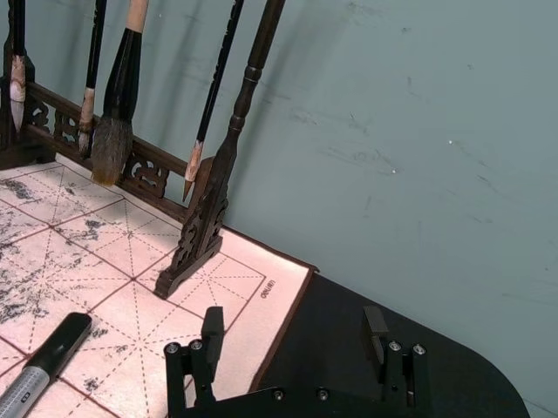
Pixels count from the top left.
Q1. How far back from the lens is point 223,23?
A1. 37 centimeters

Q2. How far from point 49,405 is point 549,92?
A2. 45 centimeters

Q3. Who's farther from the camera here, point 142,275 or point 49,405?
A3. Point 142,275

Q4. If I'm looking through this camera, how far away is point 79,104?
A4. 45 centimeters

